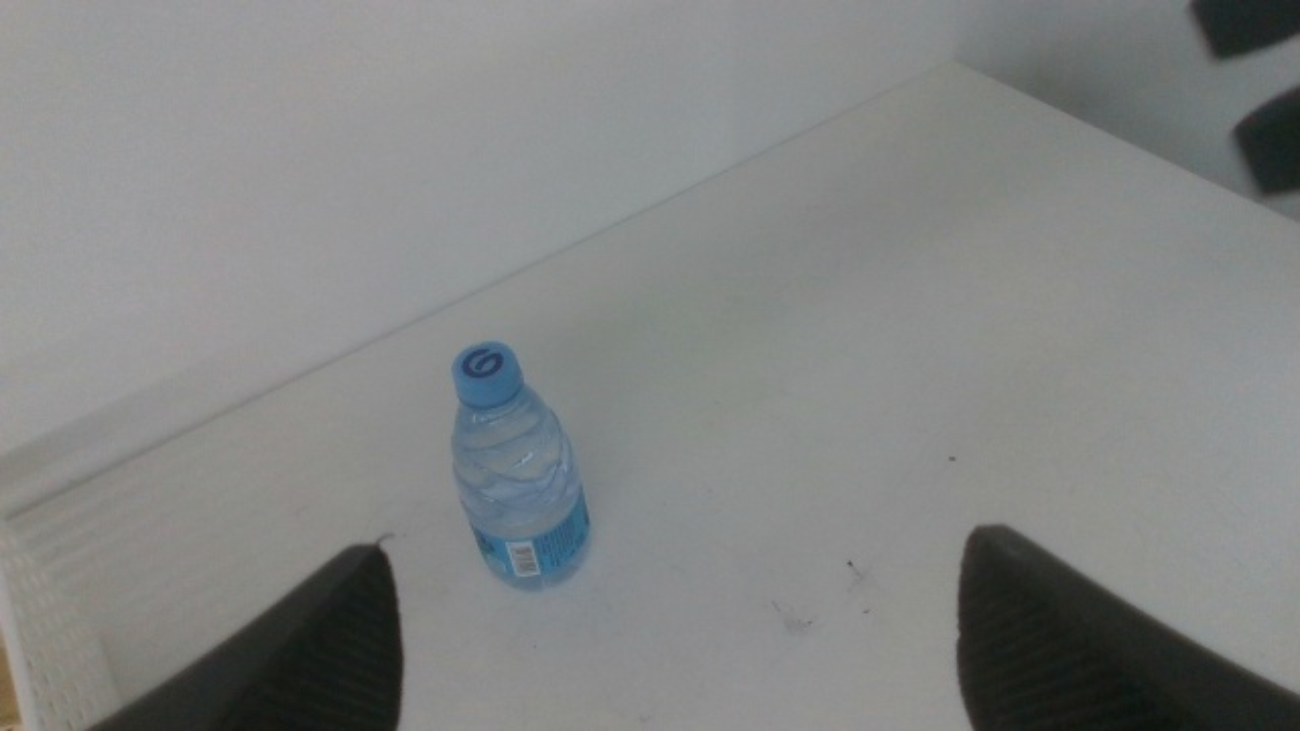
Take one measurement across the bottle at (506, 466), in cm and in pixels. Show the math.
True size ≈ 5.9 cm
Edge pixels: (457, 481), (569, 449)
Apparent size = sqrt((569 - 457)^2 + (481 - 449)^2) = 116 px
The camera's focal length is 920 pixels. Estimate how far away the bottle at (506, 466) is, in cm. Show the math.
Distance from the camera = focal length * true size / apparent size = 920 * 5.9 / 116 = 46.8 cm
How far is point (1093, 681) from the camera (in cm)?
8.7
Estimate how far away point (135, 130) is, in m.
0.522
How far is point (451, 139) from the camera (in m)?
0.644
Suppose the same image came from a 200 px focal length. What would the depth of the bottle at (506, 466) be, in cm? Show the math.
Distance from the camera = focal length * true size / apparent size = 200 * 5.9 / 116 = 10.2 cm
